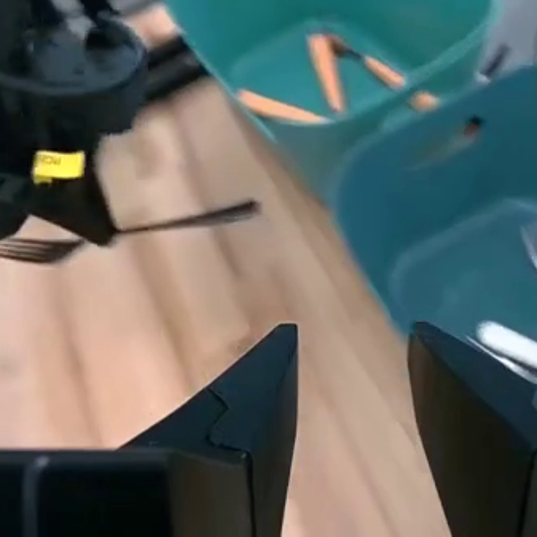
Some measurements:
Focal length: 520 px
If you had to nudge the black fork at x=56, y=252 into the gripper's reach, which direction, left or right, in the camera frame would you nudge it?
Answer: right
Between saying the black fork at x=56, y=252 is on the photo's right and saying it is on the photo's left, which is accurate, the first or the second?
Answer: the second
